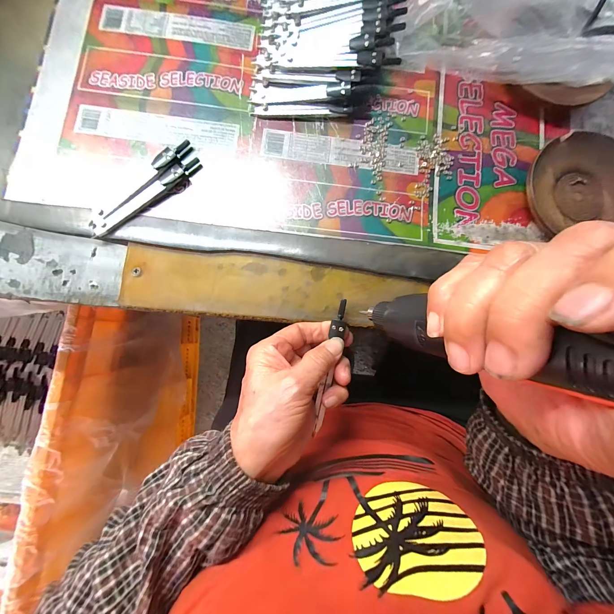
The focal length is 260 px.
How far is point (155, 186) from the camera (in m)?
0.24
